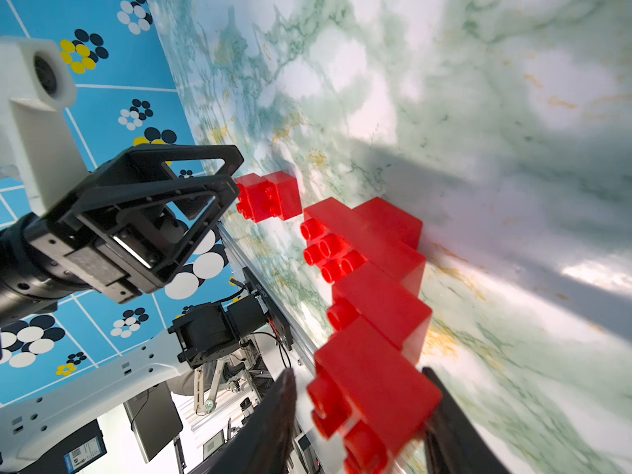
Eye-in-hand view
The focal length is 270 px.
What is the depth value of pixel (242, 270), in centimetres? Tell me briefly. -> About 56.5 centimetres from the camera.
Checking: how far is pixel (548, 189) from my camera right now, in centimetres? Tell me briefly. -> Approximately 7.3 centimetres.
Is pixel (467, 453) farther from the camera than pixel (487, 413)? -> No
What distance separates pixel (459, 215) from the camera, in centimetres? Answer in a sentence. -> It's about 10.1 centimetres away.
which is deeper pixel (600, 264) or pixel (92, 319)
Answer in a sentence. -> Pixel (92, 319) is further.
